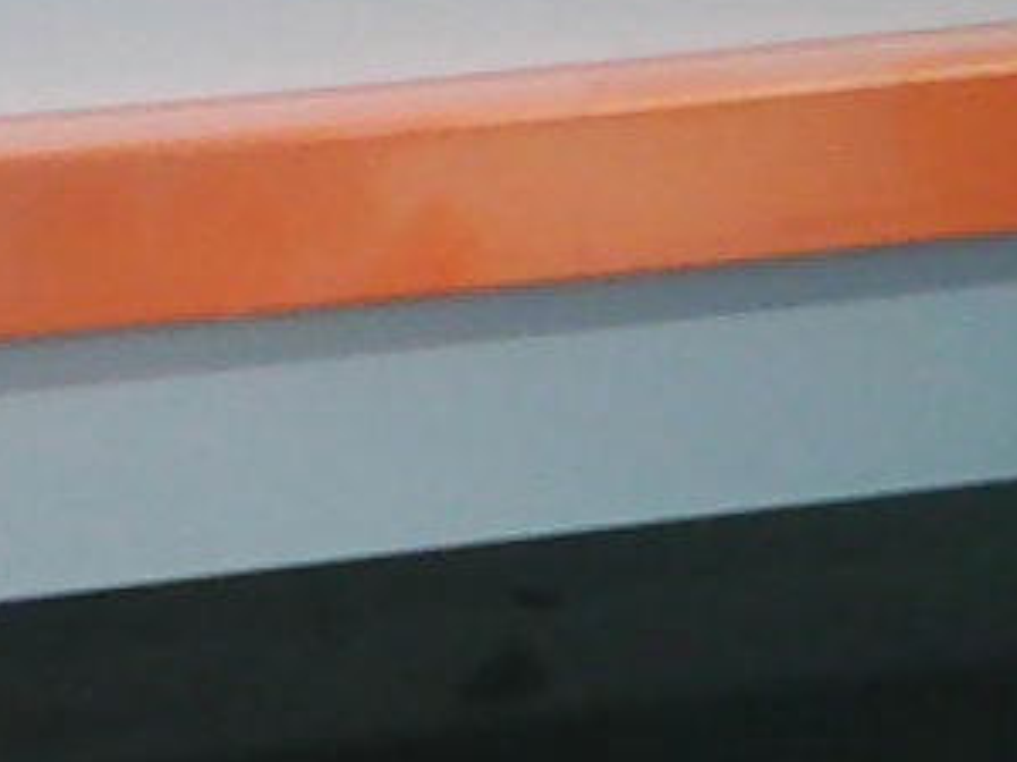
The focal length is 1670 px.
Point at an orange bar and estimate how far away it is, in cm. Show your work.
Pixel: (382, 209)
Edge pixels: (434, 84), (455, 294)
Size in the image = sqrt((455 - 434)**2 + (294 - 84)**2) = 211 px
True size ~ 2.6 cm
Distance = focal length * true size / size in the image = 1670 * 2.6 / 211 = 20.6 cm
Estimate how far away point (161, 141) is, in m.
0.192
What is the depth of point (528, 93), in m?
0.203
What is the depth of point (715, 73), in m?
0.207
